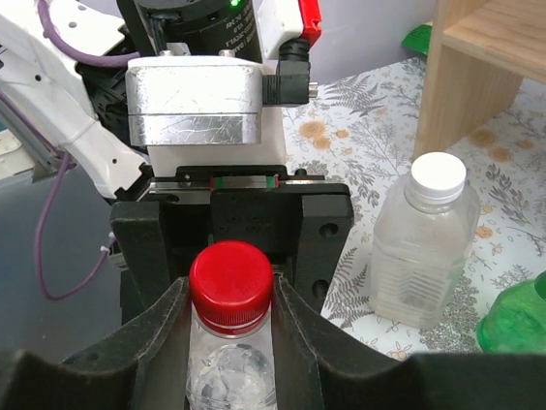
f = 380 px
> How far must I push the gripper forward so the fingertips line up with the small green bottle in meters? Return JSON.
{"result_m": 0.075}
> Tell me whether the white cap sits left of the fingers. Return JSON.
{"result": false}
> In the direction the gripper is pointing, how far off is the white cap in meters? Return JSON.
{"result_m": 0.137}
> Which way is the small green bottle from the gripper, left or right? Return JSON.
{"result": "right"}
